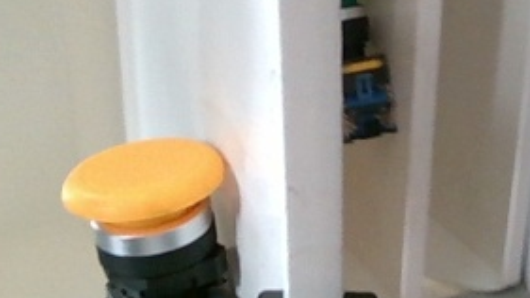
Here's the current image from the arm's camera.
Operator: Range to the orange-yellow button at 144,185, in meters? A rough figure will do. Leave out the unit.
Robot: 0.20
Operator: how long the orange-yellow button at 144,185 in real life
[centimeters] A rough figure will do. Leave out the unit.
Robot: 4
